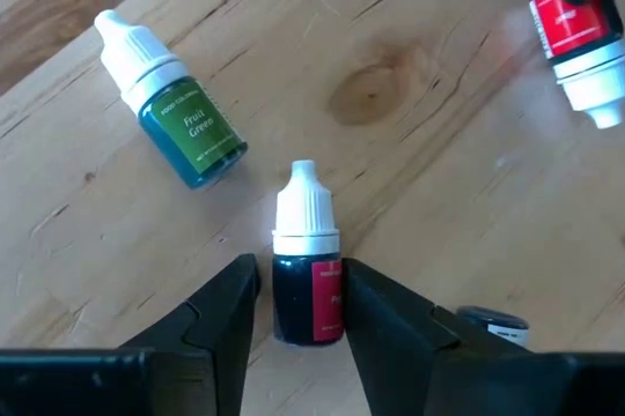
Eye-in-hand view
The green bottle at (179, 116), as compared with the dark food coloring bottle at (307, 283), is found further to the left in the image.
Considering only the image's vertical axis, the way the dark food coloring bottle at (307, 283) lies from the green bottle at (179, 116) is down.
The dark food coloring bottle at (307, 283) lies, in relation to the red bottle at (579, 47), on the left side of it in the image.
